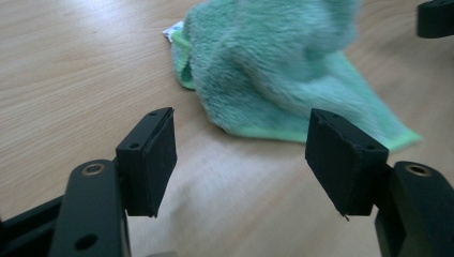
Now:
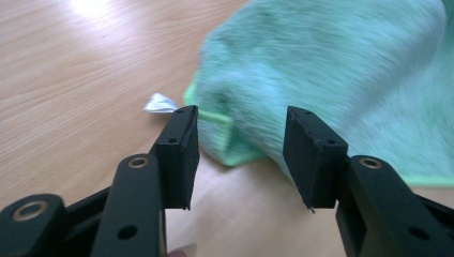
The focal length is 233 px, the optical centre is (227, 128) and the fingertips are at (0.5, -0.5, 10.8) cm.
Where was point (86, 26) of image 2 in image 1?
[75, 19]
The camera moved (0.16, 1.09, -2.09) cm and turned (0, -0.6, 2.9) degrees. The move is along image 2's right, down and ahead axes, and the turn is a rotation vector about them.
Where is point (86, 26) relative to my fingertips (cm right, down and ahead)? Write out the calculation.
In image 1: (75, 19)
Lens distortion: small
Corrected for the turn = (75, 19) rotated by (0, 0.6, -2.9) degrees = (73, 27)
Shift in x = 73 - 86 = -13 px
Pixels from centre = 73 - 227 = -154 px
Depth = (focal length * move right - pixels from centre * move ahead) / shift = (233 * 0.16 - (-154) * (-2.09)) / (-13) = (37.28 - 321.86) / (-13) = -284.58 / (-13) = 21.9 cm
Right of the camera: about -13.4 cm
Down from the camera: about -9.7 cm
From the fingertips = (right, down, depth) - fingertips = (-13.4, -9.7, 21.9) - (0.5, -0.5, 10.8) = (-13.9, -9.2, 11.1) cm
Would the fingertips close on that exact spot? no
